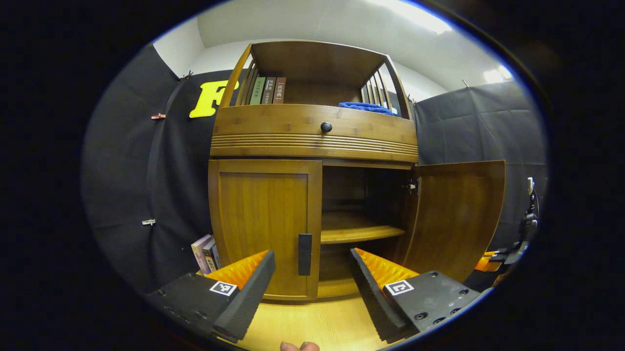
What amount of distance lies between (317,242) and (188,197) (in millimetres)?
810

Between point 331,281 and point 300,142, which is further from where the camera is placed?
point 331,281

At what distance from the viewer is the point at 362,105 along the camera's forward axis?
1.498 ft

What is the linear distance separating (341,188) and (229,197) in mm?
523

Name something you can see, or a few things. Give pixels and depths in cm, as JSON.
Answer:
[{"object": "black handle", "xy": [304, 247], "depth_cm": 34.1}, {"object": "shelf", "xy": [359, 231], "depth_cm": 42.9}, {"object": "wooden shoe cabinet", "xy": [312, 131], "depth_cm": 36.2}, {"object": "blue cloth", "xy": [364, 106], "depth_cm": 45.9}]

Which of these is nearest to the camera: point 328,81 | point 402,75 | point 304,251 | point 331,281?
point 304,251

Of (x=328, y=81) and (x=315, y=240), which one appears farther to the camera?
(x=328, y=81)

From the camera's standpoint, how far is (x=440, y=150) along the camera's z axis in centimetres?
84.7

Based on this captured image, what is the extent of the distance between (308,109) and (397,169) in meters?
0.350

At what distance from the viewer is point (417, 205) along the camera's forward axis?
345mm

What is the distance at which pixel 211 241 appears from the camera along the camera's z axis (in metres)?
0.526

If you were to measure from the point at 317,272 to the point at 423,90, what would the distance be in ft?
6.001

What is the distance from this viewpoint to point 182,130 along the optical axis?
67.6 cm

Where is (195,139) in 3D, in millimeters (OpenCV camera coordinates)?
(-678, -258, 708)

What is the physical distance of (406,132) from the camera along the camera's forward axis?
1.217 ft

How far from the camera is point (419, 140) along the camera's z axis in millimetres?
1008

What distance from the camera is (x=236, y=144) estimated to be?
0.342m

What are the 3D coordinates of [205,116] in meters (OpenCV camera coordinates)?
(-0.641, -0.425, 0.719)
